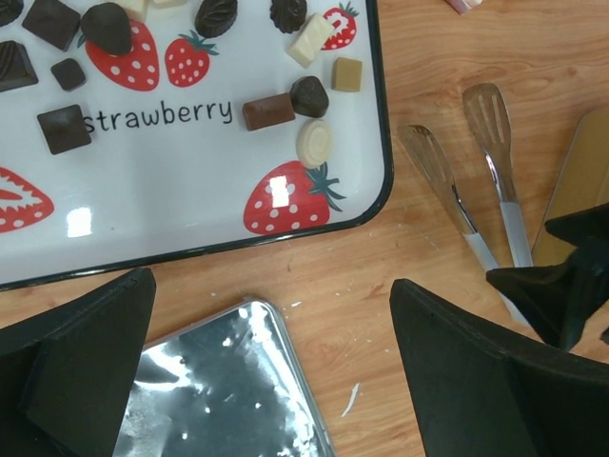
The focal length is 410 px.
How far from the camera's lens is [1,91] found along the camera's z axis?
10.09 inches

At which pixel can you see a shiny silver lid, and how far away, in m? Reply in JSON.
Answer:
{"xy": [233, 382], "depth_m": 0.330}

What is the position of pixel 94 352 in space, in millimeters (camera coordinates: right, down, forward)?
(-53, 31, 98)

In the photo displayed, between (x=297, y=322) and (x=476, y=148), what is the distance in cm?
23.0

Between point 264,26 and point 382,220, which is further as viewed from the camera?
point 382,220

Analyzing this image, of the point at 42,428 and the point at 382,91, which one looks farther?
the point at 382,91

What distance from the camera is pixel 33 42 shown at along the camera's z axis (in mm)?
261

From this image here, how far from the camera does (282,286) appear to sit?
1.116ft

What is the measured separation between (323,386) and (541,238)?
0.850ft

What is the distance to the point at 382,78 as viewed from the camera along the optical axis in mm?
342

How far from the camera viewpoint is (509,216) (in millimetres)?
408

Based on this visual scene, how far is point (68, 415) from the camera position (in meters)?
0.086

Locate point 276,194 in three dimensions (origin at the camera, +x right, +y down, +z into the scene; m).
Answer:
(-0.023, -0.027, 0.329)

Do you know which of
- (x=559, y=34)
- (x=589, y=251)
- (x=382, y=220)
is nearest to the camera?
(x=589, y=251)

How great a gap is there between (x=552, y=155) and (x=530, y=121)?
0.143ft

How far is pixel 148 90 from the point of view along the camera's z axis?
0.289 m

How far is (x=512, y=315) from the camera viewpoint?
0.423 metres

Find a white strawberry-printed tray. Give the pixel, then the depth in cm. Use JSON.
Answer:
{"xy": [167, 190], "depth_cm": 30.0}

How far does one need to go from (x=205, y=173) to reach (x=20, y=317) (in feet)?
0.552
